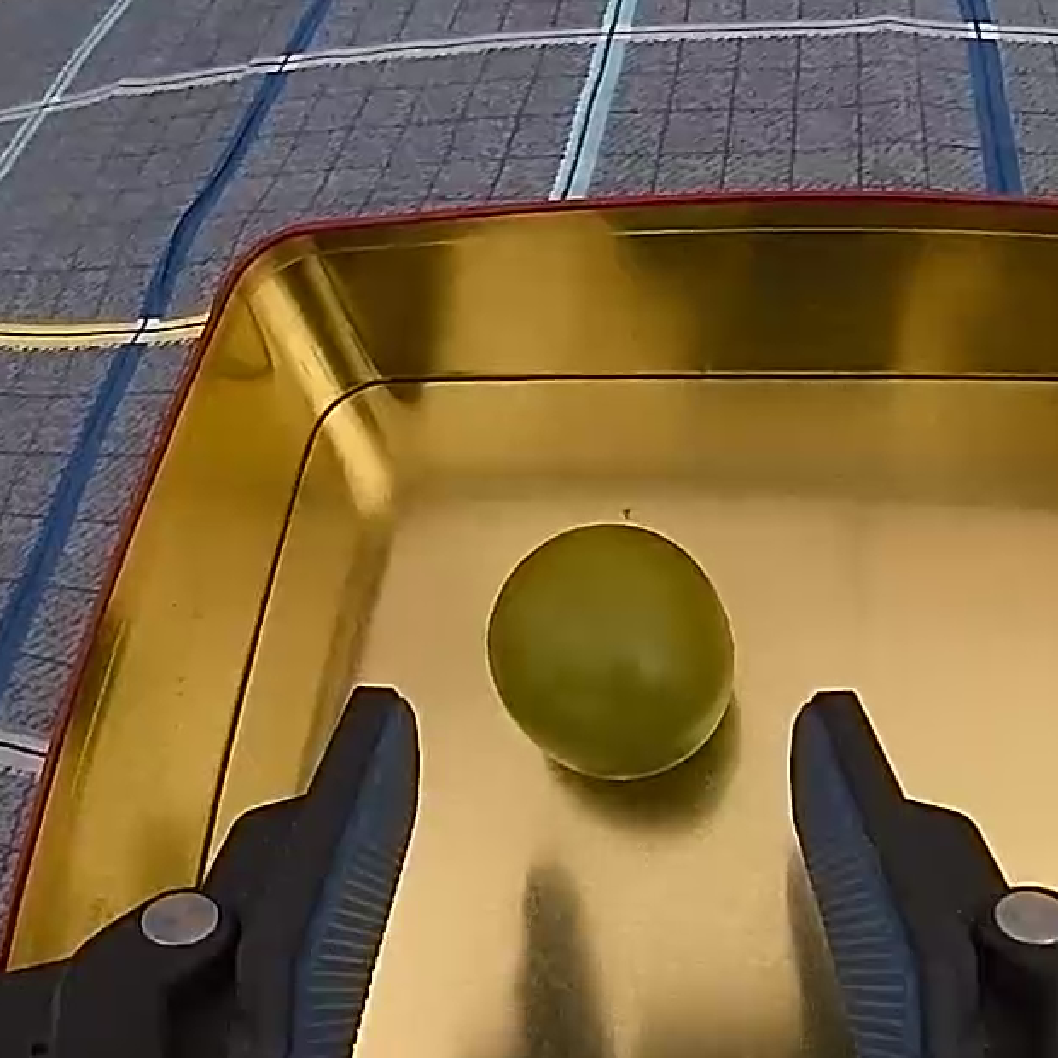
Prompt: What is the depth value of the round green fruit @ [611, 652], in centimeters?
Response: 14.3 centimeters

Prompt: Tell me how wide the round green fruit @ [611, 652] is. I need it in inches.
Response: 1.4 inches

